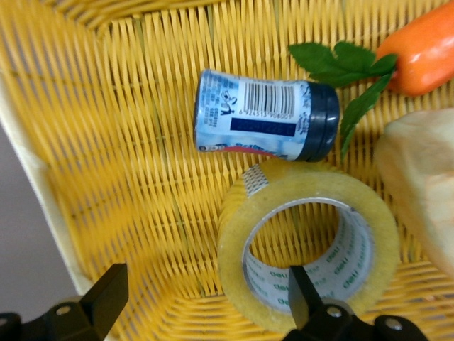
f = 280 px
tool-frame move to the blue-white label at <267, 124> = Right by 31 millimetres, up by 86 millimetres, back by 7 millimetres.
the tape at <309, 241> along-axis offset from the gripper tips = 51 millimetres.
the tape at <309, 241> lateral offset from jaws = Right by 75 millimetres.
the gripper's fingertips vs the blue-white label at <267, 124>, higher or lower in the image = Lower.
